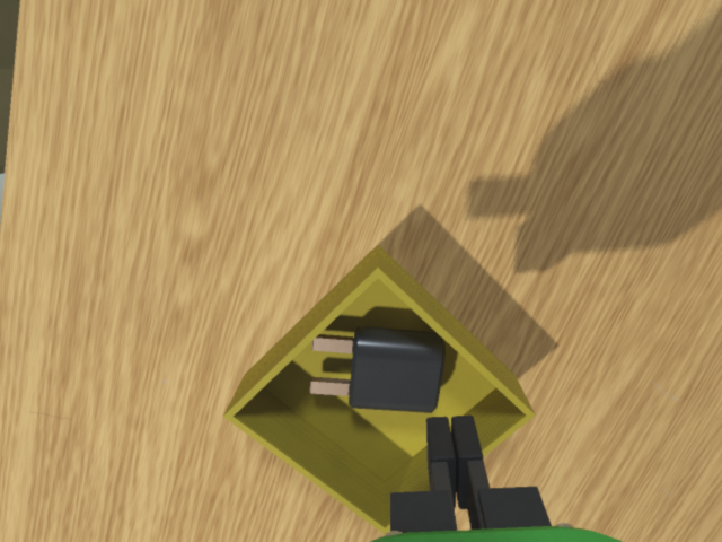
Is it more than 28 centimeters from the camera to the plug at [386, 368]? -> No
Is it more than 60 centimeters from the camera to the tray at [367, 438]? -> No
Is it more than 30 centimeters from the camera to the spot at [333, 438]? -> No
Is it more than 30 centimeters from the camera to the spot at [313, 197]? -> No
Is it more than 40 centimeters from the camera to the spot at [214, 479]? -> No
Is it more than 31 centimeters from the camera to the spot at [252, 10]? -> No
